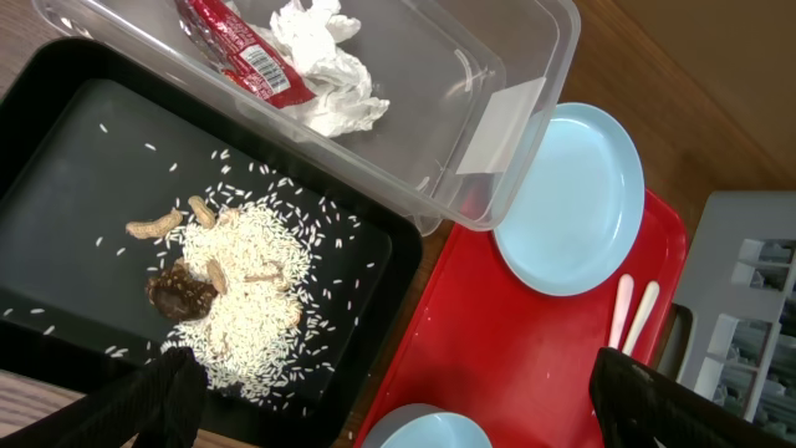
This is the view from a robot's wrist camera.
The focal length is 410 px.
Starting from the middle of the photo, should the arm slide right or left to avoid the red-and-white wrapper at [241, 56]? Right.
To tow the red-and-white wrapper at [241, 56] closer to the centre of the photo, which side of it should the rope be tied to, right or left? Right.
